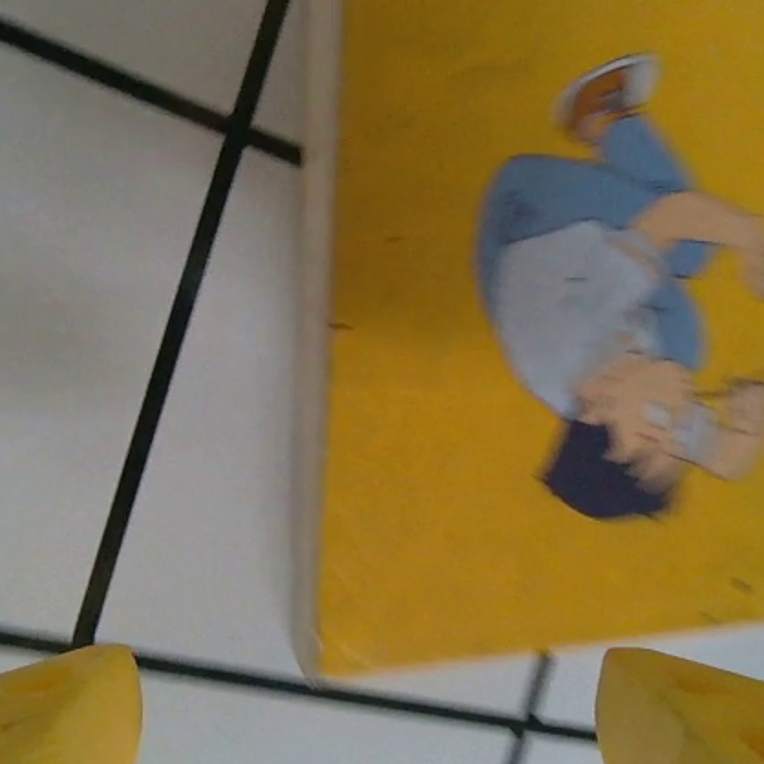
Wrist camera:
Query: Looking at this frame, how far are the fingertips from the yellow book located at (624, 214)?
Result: About 107 mm.
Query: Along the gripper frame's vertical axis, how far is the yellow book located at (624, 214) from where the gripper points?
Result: Up 44 mm.
